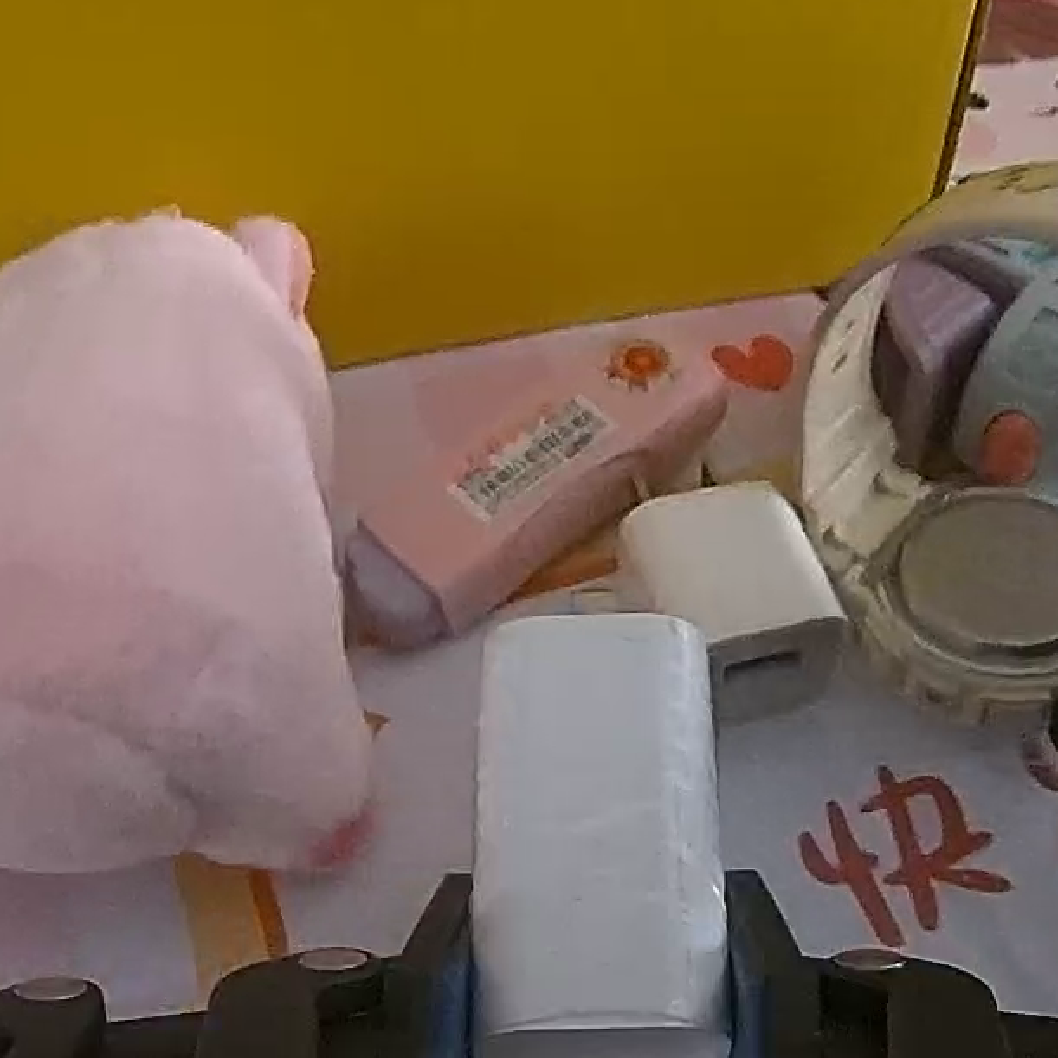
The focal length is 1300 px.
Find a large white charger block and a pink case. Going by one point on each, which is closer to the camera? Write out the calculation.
Large white charger block: pixel (599, 870), depth ≈ 12.4 cm
Pink case: pixel (558, 477), depth ≈ 21.0 cm
Compare the depths: 12.4 < 21.0
Closer: large white charger block
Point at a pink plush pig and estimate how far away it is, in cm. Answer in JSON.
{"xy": [75, 556], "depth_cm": 13.4}
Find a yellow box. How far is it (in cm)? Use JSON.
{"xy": [333, 35], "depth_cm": 19.1}
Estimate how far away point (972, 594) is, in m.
0.20
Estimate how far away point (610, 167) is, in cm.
22.8
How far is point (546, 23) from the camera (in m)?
0.20
